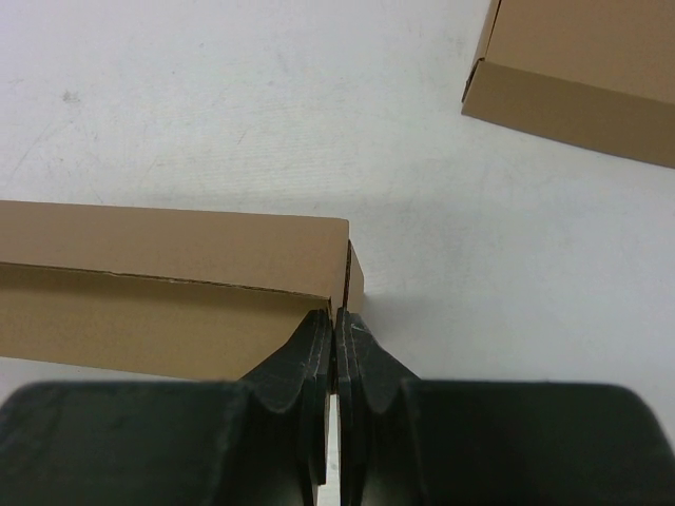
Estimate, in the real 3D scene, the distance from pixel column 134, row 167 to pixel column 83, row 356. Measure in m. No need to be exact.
The actual distance between pixel column 134, row 167 and pixel column 83, row 356 is close to 0.27 metres.
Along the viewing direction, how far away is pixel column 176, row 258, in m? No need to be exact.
The range from the camera to pixel column 176, row 258 is 0.15 metres.
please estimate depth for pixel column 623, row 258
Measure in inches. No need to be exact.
Measured from the camera, pixel column 623, row 258 is 13 inches away.
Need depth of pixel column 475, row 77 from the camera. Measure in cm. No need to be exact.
The estimated depth of pixel column 475, row 77 from the camera is 33 centimetres.
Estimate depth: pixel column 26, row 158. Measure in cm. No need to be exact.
From the viewpoint of this photo, pixel column 26, row 158 is 40 centimetres away.
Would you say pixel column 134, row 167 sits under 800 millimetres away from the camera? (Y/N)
Y
